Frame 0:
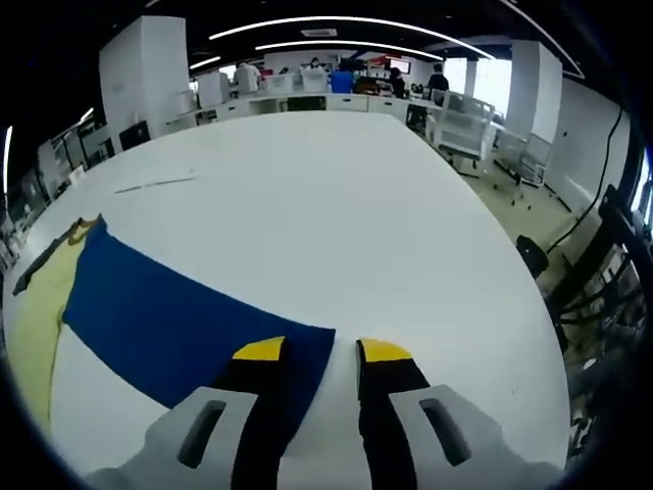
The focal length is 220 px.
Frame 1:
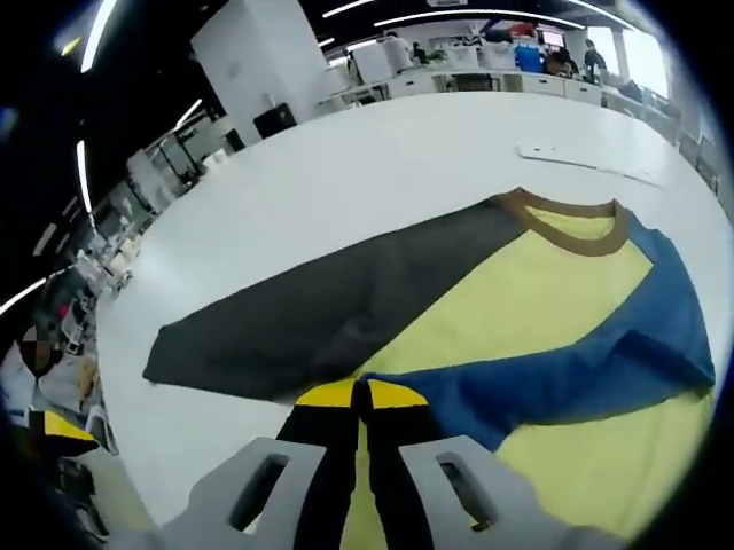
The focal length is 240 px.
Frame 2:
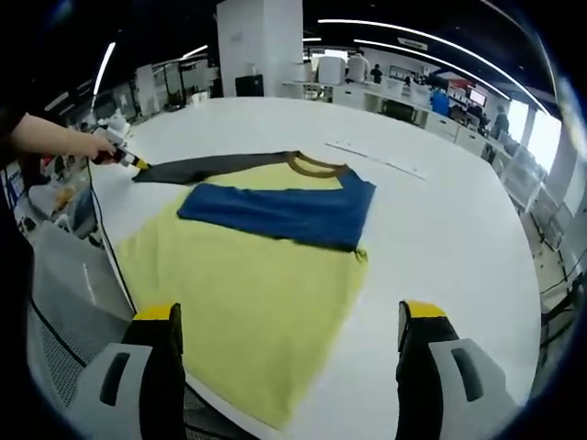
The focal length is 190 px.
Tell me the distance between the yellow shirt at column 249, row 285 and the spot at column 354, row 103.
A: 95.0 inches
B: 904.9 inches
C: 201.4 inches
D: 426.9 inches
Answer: A
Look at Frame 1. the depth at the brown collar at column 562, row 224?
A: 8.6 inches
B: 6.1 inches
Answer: B
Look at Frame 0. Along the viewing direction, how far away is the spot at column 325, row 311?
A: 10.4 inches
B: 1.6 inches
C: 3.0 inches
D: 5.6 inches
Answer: D
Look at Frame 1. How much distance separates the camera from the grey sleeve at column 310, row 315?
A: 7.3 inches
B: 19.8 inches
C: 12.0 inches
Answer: A
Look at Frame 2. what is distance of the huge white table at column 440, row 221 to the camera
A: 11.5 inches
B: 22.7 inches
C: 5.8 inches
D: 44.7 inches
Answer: A
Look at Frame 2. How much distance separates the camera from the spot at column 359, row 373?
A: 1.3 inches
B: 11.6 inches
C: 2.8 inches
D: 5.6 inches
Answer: D
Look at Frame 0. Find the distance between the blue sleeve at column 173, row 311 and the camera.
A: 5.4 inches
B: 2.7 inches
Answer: A
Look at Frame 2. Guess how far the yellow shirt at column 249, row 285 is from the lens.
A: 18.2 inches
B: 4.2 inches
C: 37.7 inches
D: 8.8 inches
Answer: D
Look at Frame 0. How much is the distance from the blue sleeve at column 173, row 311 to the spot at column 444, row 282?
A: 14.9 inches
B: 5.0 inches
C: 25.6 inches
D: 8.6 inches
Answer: D
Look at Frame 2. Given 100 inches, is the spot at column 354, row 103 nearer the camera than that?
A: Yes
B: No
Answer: A
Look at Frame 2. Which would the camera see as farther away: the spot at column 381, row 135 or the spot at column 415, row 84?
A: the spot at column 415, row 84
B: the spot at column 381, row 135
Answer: A
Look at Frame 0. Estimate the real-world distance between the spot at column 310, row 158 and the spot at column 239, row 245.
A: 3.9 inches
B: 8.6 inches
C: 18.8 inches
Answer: B
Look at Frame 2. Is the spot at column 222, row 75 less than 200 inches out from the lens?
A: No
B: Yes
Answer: B
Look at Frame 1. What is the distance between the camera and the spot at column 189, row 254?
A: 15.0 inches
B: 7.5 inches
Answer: A
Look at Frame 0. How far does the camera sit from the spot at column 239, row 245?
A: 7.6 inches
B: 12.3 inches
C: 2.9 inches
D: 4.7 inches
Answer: A
